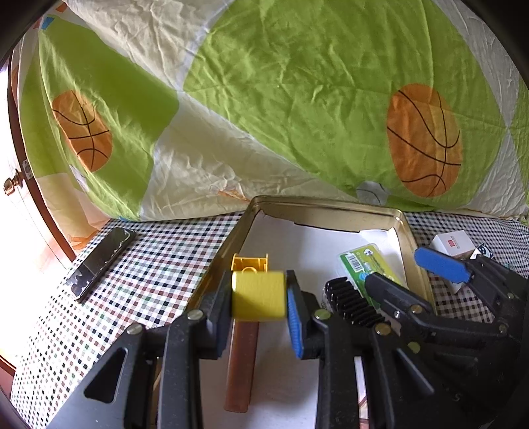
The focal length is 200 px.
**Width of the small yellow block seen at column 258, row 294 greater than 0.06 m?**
no

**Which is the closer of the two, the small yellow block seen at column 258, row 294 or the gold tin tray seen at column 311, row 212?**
the small yellow block

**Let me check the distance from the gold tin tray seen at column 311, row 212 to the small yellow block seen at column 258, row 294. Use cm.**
18.1 cm

